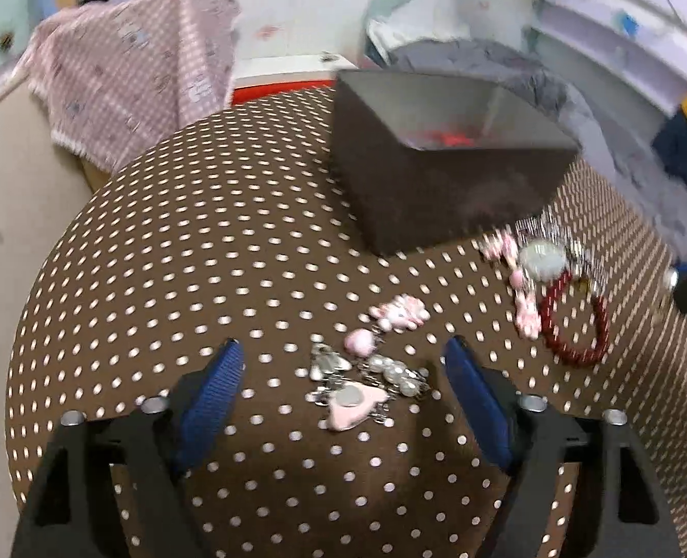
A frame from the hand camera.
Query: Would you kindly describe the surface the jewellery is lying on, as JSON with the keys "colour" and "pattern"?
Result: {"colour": "brown", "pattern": "white dots"}
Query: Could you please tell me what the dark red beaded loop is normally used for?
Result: Wearing as jewellery
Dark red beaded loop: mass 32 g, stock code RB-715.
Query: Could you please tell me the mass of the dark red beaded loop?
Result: The dark red beaded loop has a mass of 32 g.
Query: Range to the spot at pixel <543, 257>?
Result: 16.8cm
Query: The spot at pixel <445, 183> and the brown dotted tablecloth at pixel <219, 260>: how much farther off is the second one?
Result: 2.2cm
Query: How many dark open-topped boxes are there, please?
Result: One
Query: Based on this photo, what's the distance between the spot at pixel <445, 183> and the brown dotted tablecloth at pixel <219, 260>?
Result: 11.6cm
